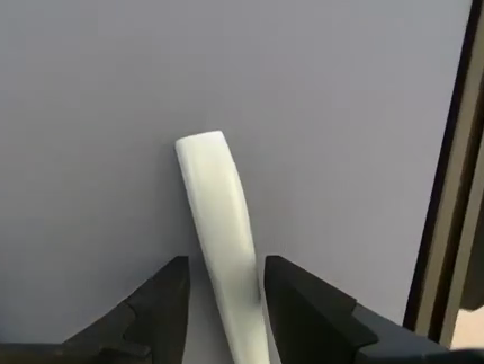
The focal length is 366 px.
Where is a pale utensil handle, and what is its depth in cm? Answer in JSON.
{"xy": [222, 230], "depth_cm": 10.1}
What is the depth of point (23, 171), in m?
0.095
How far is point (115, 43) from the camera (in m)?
0.100
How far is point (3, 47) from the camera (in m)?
0.092
